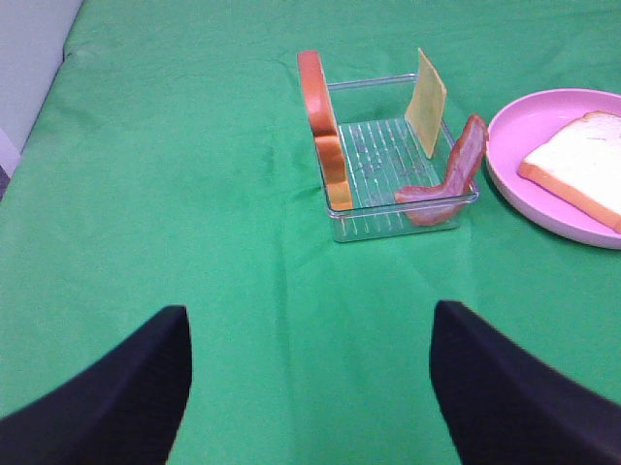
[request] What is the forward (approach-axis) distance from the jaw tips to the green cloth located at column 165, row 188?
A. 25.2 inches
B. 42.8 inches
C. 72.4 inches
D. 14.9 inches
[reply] D
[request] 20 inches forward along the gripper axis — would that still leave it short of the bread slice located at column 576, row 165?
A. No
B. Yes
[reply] A
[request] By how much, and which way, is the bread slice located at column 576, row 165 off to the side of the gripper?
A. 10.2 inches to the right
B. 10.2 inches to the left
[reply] A
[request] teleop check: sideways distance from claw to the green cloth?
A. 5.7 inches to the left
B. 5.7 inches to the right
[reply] A
